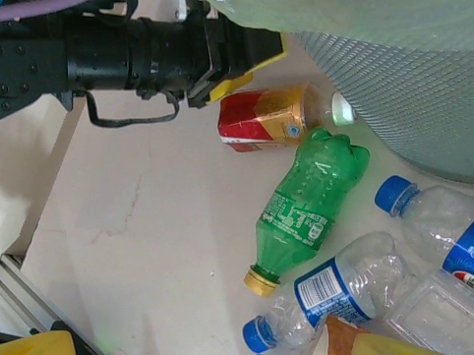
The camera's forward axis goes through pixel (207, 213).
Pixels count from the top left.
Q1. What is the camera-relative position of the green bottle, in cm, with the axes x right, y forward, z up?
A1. (8.6, 32.9, 1.2)

